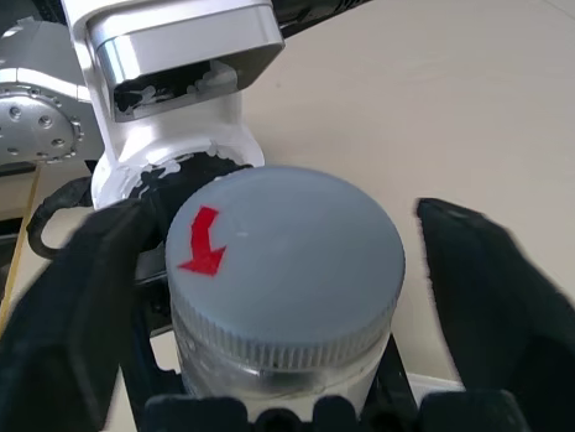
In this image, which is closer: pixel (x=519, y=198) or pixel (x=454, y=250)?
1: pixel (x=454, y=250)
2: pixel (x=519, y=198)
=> 1
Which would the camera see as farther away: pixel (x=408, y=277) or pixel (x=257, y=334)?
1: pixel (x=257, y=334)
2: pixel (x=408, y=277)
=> 2
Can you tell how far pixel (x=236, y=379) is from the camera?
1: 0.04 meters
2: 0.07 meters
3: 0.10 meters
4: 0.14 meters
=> 3
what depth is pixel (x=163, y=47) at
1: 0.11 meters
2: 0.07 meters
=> 1
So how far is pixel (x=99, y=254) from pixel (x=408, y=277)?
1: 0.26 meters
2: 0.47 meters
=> 1
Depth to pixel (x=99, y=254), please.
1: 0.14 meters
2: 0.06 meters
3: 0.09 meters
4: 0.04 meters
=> 3
